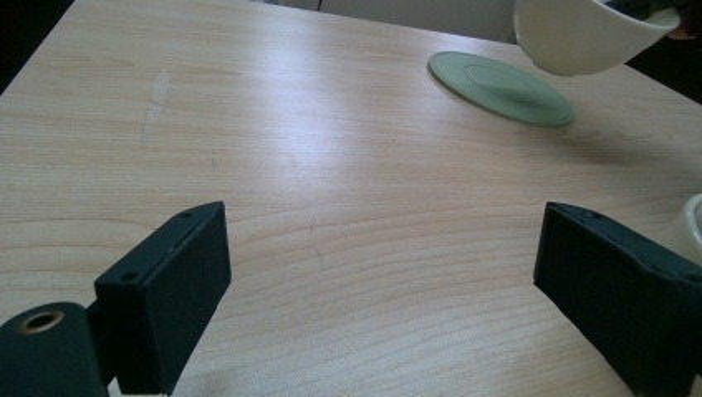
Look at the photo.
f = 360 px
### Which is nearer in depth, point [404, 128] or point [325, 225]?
Point [325, 225]

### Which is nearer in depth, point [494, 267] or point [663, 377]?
Point [663, 377]

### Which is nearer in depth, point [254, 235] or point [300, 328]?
Point [300, 328]

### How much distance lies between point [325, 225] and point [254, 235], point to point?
Roughly 0.034 metres

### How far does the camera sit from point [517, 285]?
Roughly 0.176 metres

